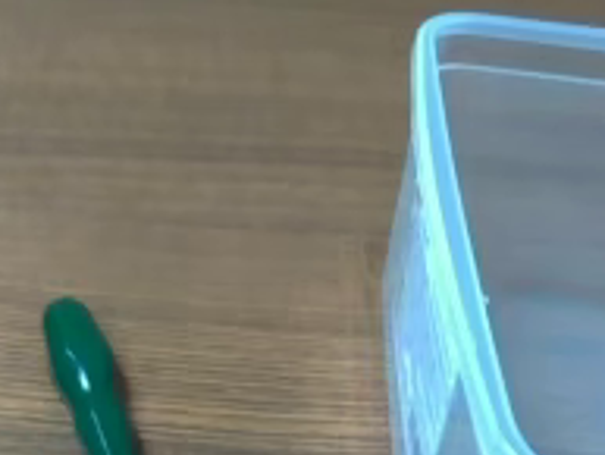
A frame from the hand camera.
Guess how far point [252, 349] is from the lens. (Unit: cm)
33.8 centimetres.
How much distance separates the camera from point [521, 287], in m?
0.376 metres.
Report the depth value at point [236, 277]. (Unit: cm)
36.2 centimetres.
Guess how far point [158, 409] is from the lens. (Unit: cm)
31.0 centimetres.
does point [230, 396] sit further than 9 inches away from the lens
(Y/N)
Y.
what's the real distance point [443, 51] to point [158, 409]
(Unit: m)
0.137 metres.
